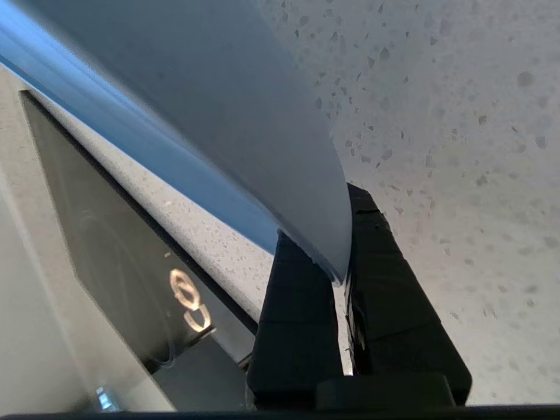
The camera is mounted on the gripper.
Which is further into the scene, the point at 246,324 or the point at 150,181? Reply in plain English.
The point at 150,181, by depth.
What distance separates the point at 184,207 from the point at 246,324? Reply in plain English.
Roughly 89 mm in a straight line.
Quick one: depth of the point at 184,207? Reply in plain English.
261 mm from the camera.
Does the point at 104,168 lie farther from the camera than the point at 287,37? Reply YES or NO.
YES.
